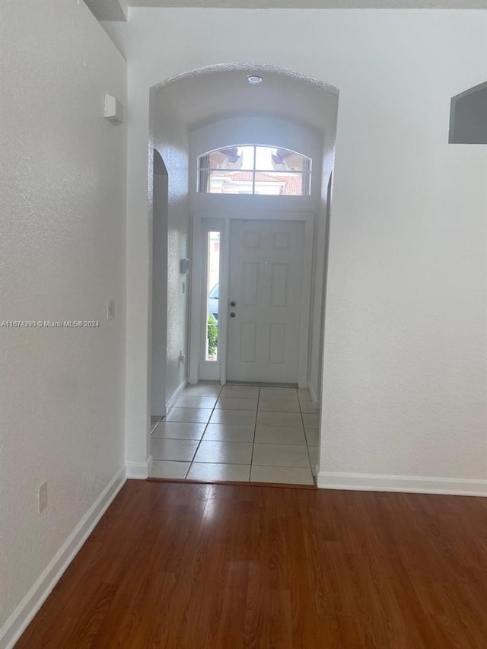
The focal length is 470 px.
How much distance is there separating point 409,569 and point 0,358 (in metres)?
1.96

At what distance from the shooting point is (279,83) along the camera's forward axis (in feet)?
12.4

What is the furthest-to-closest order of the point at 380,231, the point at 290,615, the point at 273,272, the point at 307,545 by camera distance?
the point at 273,272, the point at 380,231, the point at 307,545, the point at 290,615

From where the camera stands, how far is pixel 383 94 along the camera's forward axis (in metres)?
2.73

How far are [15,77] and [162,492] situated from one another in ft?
7.38

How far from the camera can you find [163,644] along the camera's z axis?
1700 mm

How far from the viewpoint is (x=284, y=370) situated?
5656mm

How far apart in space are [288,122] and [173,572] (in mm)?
4507

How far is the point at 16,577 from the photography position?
5.57 ft

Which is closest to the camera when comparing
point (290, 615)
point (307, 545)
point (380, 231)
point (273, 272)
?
point (290, 615)

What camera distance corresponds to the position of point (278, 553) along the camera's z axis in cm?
227

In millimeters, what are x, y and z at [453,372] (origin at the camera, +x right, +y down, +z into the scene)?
(1274, 290, 2861)

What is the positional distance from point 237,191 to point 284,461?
3.21 meters

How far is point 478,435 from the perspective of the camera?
288 centimetres

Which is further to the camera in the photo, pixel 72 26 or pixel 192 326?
pixel 192 326

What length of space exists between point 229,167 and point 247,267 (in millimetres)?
1139

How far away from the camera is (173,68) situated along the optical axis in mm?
2781

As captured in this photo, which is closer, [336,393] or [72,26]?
[72,26]

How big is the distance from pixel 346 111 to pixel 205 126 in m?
2.73

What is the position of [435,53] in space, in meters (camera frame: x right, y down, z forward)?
(1.09, -1.54, 2.69)

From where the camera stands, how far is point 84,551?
2.23 meters

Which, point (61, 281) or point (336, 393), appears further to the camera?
point (336, 393)

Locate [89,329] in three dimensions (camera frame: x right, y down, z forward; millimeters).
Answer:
(-763, 26, 2340)
